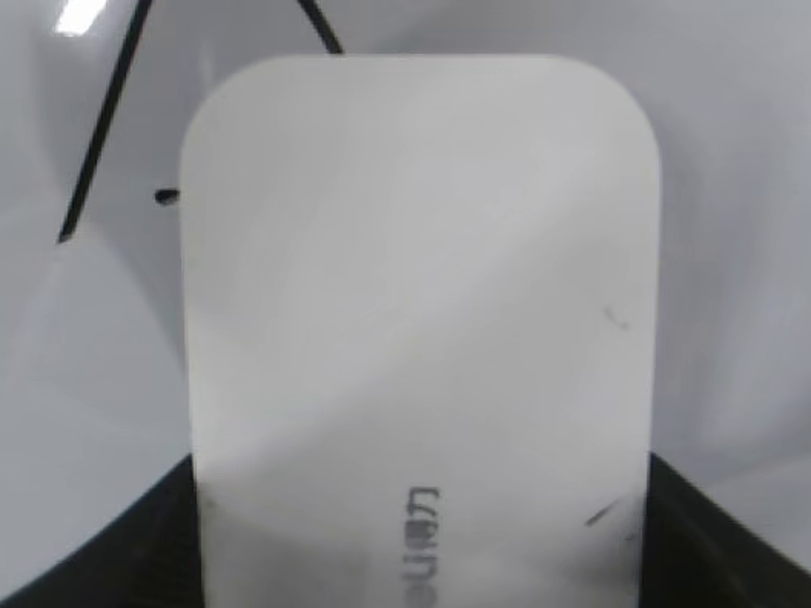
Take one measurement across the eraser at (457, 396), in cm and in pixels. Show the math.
Actual size ≈ 6.0 cm
Edge pixels: (189, 396), (652, 396)
Size in pixels = 652 - 189 = 463 px
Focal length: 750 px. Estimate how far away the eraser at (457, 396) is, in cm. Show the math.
Distance = focal length × actual size / size in pixels = 750 × 6.0 / 463 = 9.7 cm
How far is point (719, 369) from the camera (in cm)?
14.3
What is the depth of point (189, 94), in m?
0.134
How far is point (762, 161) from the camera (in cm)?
13.2
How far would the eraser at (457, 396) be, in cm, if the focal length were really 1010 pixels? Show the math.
Distance = focal length × actual size / size in pixels = 1010 × 6.0 / 463 = 13.1 cm
